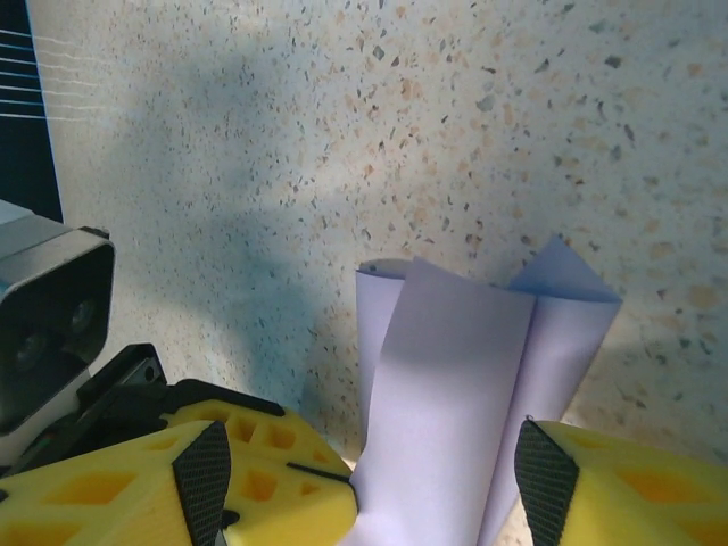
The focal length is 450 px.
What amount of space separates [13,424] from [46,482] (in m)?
0.061

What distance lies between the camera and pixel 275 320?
19.2 centimetres

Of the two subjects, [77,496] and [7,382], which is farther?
[7,382]

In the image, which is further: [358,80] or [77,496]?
[358,80]

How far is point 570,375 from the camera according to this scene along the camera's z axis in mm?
96

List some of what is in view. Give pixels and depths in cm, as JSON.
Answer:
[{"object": "paper", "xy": [455, 386], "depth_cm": 10.5}]

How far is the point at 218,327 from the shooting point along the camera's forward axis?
23.9cm

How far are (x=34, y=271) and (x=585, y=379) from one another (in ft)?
0.415

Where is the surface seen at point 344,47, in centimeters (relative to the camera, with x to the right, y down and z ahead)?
(-0.7, -7.0, 13.5)

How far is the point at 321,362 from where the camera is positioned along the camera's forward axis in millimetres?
169

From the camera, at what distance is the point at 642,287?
8.4 centimetres

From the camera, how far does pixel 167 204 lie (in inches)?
10.72

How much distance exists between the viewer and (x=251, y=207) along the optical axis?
193mm

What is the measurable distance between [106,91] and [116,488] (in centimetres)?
36.1

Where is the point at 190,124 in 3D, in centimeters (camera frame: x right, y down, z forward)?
(-9.1, -7.9, 23.0)

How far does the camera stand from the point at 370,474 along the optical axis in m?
0.130

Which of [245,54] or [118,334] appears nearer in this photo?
[245,54]

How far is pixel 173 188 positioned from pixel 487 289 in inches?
8.59
